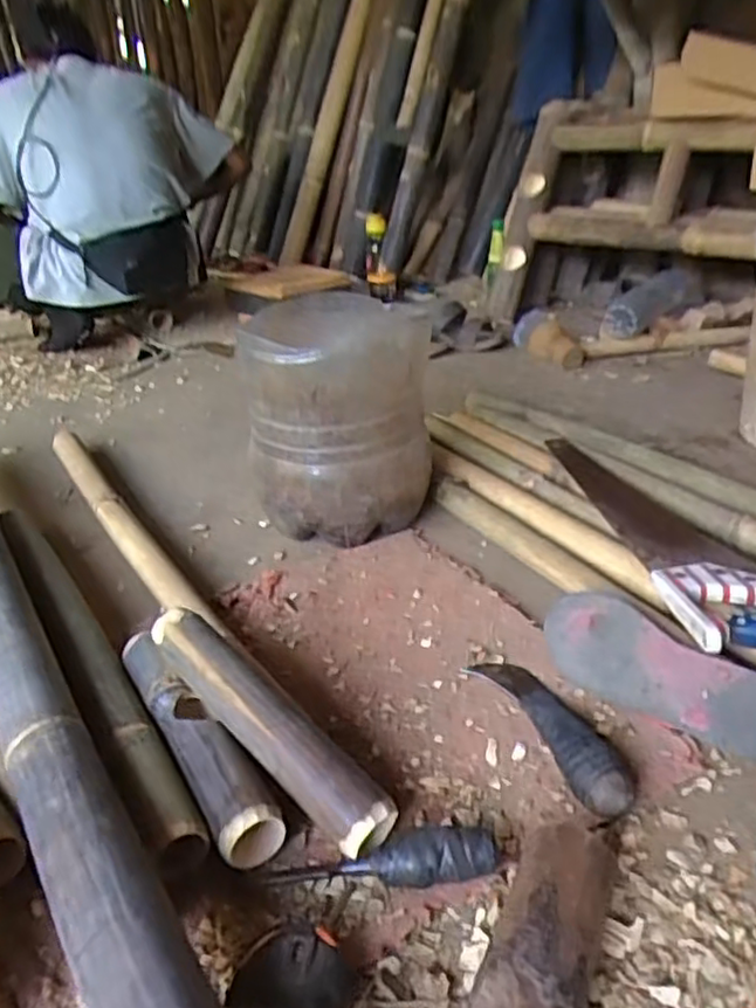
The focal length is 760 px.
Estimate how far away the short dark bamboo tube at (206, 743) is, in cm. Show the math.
Edges: (146, 629), (264, 864)
True size ≈ 23.1 cm
Apparent size = sqrt((264 - 146)^2 + (864 - 629)^2) = 263 px
Distance from the camera = focal length * true size / apparent size = 760 * 23.1 / 263 = 66.8 cm
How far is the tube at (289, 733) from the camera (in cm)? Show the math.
Edges: (163, 613), (383, 843)
True size ≈ 26.9 cm
Apparent size = sqrt((383 - 163)^2 + (843 - 613)^2) = 318 px
Distance from the camera = focal length * true size / apparent size = 760 * 26.9 / 318 = 64.3 cm
